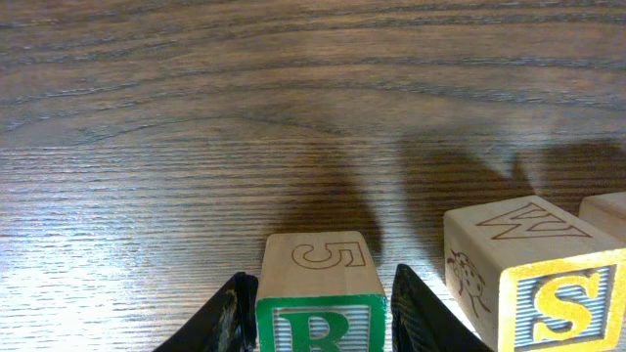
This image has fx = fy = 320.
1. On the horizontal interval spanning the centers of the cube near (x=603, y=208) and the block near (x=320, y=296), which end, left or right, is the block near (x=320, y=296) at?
left
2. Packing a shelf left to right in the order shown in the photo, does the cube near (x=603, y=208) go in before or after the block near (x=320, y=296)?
after
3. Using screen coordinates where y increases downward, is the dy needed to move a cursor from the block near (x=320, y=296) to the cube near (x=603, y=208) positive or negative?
negative
